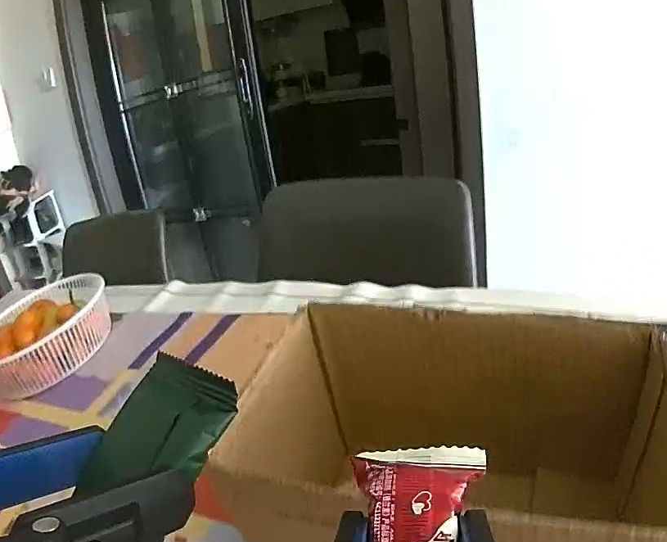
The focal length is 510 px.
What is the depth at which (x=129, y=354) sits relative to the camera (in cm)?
66.1

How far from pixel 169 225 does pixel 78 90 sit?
721 millimetres

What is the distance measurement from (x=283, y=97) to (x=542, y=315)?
3.637 meters

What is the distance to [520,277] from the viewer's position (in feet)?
4.557

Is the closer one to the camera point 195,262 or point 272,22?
point 195,262

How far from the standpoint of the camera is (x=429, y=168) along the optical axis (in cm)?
159.4

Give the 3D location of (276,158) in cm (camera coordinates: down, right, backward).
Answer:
(-40.2, -20.7, -175.7)

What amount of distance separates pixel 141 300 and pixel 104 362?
0.187 m

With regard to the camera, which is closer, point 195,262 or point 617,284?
point 617,284

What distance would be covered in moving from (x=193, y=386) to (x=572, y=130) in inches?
49.52

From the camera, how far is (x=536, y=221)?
130.1 centimetres

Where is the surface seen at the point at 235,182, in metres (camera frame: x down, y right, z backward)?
(-0.335, -0.366, -1.845)

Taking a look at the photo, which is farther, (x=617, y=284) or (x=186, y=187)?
(x=186, y=187)

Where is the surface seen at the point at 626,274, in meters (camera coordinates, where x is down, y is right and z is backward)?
(-0.023, 0.808, -1.247)

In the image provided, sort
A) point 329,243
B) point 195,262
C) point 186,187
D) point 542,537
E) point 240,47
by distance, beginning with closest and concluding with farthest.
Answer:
point 542,537
point 329,243
point 240,47
point 186,187
point 195,262

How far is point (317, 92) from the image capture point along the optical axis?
11.740 feet

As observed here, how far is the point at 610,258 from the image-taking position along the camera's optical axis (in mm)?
1250

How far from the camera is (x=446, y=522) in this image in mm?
98

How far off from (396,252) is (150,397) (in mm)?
646

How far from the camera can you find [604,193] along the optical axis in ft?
3.891

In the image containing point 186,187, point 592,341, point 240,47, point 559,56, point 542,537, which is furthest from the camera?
point 186,187

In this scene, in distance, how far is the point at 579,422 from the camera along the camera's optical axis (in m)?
0.297

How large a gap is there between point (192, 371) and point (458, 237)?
2.082 feet
